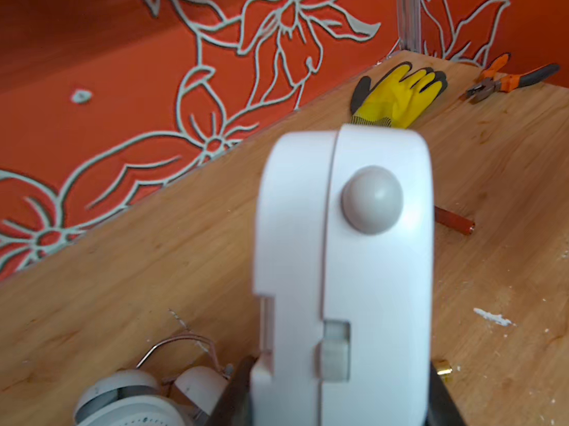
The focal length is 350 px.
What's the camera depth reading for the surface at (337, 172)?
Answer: About 73 mm.
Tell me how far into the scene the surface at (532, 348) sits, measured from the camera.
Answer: It's about 236 mm away.
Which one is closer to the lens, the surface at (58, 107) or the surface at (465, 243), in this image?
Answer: The surface at (465, 243) is in front.
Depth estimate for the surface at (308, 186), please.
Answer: 74 mm.
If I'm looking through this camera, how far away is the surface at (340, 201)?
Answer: That's 71 mm.
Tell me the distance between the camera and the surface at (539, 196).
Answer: I'd say 320 mm.
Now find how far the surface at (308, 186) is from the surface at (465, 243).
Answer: That's roughly 295 mm.
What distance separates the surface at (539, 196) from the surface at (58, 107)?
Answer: Estimated: 549 mm.
